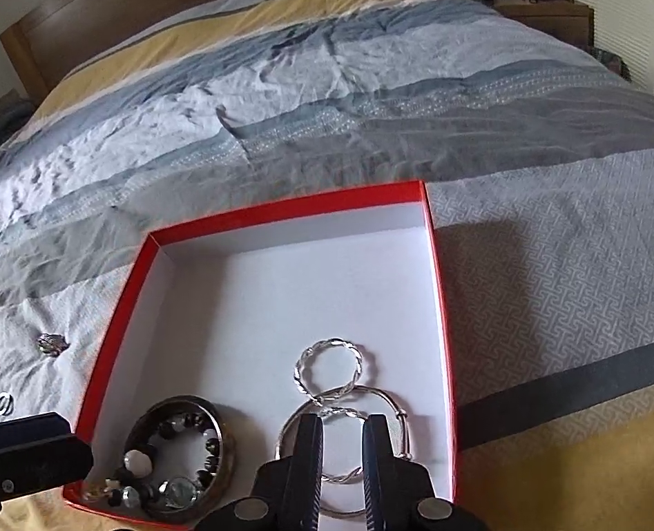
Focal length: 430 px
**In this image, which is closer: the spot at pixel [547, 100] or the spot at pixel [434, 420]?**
spot at pixel [434, 420]

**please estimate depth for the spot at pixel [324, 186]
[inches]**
14

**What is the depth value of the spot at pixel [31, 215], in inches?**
23

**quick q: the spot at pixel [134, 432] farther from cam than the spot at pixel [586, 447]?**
yes

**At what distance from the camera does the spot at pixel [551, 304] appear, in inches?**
8

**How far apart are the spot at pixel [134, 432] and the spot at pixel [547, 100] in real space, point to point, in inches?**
19

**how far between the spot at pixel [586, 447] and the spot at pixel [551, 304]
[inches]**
3

